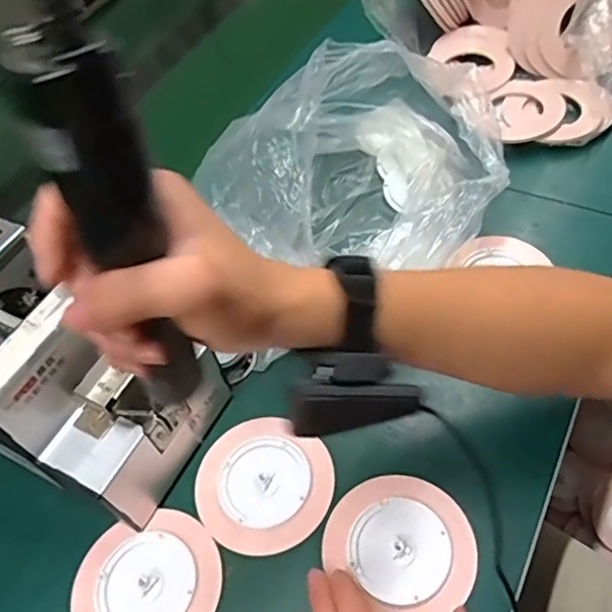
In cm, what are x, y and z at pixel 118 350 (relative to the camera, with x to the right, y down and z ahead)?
(-8.6, 2.1, 27.5)

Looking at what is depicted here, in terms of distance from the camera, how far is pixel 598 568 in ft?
1.799

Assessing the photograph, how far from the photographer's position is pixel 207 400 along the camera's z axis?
455mm

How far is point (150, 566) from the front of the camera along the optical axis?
0.412 m

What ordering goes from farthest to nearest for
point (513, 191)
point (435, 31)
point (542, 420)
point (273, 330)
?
point (435, 31)
point (513, 191)
point (542, 420)
point (273, 330)

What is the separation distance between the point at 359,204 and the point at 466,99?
14.0 cm

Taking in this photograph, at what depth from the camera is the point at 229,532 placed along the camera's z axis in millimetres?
421

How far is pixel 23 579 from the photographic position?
0.429 metres

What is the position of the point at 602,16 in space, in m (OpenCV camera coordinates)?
(0.313, -0.306, 0.624)

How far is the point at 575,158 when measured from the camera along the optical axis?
598mm

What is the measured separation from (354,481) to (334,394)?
162mm

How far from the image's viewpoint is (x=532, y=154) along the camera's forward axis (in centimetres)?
59.8

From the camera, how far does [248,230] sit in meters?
0.446

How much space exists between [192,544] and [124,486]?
0.220 ft

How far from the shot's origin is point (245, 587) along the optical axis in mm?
400

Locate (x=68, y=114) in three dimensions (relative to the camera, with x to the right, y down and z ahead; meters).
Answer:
(-0.076, -0.061, 0.193)

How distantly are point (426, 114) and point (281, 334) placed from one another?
37.2 cm

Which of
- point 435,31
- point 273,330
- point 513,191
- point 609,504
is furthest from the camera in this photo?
point 609,504

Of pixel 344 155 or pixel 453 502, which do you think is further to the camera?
pixel 344 155

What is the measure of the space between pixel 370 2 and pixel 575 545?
22.80 inches

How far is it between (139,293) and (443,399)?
11.56 inches

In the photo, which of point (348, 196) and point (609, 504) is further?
point (609, 504)

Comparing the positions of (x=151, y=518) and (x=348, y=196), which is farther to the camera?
(x=348, y=196)
